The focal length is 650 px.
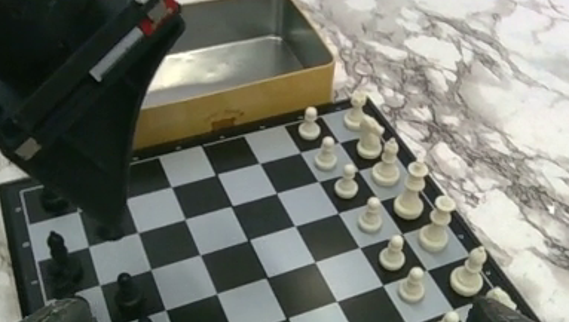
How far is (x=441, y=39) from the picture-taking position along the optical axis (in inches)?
24.20

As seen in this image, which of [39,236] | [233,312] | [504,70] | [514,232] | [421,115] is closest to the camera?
[233,312]

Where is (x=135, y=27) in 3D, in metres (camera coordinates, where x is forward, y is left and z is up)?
(0.279, 0.062, 0.055)

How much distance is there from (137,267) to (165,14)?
17.1 cm

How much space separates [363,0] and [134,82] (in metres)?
0.401

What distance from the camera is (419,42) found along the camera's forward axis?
61.0 cm

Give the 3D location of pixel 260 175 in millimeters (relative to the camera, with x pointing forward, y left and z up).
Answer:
(453, 16, -11)

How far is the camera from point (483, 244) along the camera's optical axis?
1.437ft

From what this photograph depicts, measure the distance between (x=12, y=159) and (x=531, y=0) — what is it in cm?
56.5

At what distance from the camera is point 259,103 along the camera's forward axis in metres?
0.488

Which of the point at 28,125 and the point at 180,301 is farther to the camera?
the point at 180,301

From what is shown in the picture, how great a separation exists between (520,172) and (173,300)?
0.281 metres

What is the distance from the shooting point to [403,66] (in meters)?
0.583

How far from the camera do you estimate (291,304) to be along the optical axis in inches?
14.85

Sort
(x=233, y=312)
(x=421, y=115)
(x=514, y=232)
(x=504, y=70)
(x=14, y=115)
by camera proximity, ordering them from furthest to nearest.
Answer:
(x=504, y=70)
(x=421, y=115)
(x=514, y=232)
(x=233, y=312)
(x=14, y=115)

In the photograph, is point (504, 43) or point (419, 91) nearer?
point (419, 91)

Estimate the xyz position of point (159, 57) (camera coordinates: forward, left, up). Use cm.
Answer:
(30.3, 5.7, 4.7)

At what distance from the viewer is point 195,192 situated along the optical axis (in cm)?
44.0

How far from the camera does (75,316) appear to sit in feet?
0.445

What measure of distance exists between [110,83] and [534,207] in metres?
0.321

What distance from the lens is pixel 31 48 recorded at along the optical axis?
0.268m

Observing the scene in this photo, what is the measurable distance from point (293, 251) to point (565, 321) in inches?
7.01
